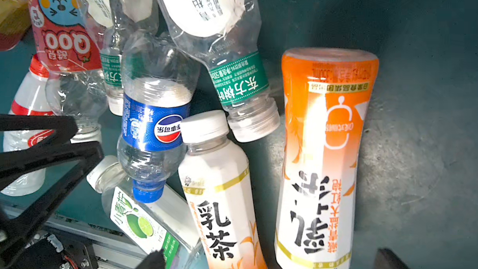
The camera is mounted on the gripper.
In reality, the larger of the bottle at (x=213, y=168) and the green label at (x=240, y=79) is the bottle.
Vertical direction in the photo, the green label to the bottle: down.
